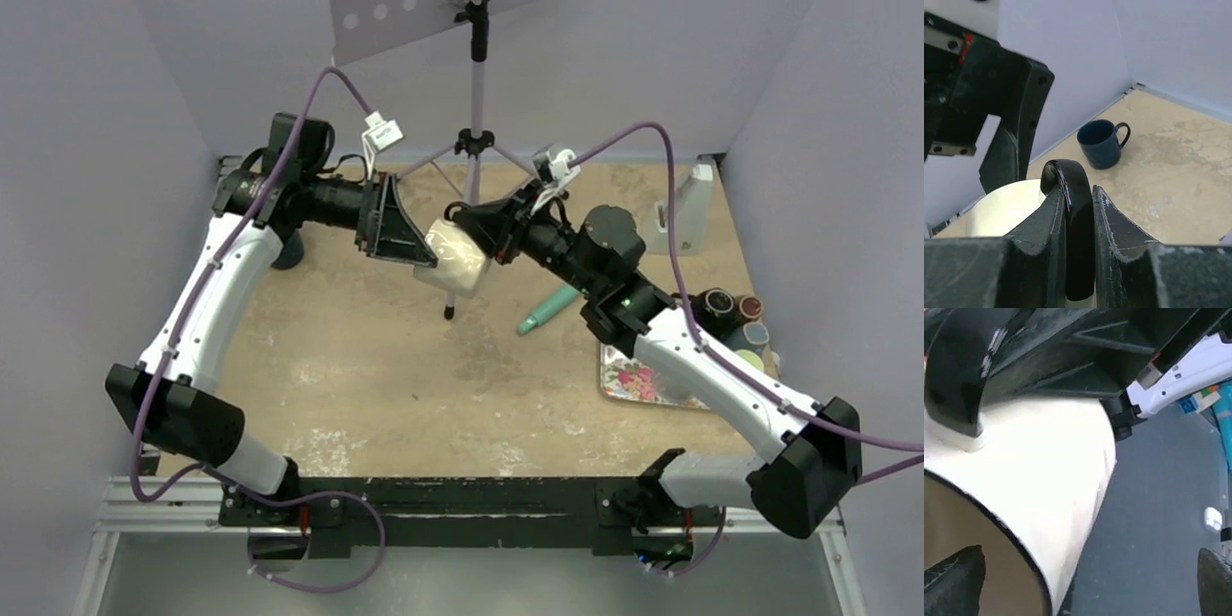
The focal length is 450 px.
(1) How long would a straight line from point <1201, 527> to the mug at <1019, 478> be (centimeters)?
Solution: It's about 82.8 centimetres.
(2) how far past point <995, 405> is point <1102, 598>, depth-wise
[centimeters]
Solution: Roughly 49.3 centimetres.
(3) In three-dimensional space, how far apart are point <1102, 598> and point <1085, 596> (centimeters)?
Solution: That's roughly 3.7 centimetres.
(4) Point <1182, 433> vs the mug at <1019, 478>, which is nearer the lens?
Solution: Going with the mug at <1019, 478>.
(5) How far apart, point to point, are point <995, 405> and point <1162, 420> (centimeters)?
Solution: About 79.1 centimetres apart.
(6) Now determine: point <1162, 420> or point <1049, 406>, which is farther from the camera?
Solution: My answer is point <1162, 420>.
(7) depth check: point <1201, 527> beyond point <1085, 596>? Yes or no?
Solution: yes
